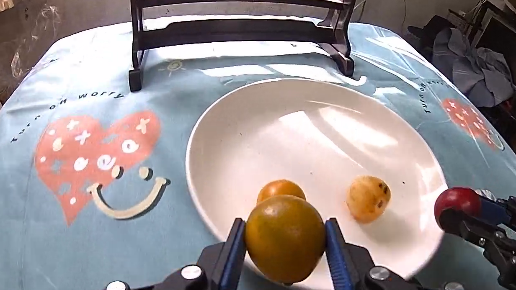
Input: Is the greenish-orange citrus fruit near x=284, y=244 over 5 centimetres wide?
A. No
B. Yes
Output: A.
Input: To end up at the greenish-orange citrus fruit near x=284, y=244, does the dark stand near x=242, y=32 have to move farther from the camera or closer to it?
A. closer
B. farther
Output: A.
Input: Picture-wise, does getting the dark stand near x=242, y=32 to the greenish-orange citrus fruit near x=284, y=244 require moving it down or up?
A. down
B. up
Output: A.
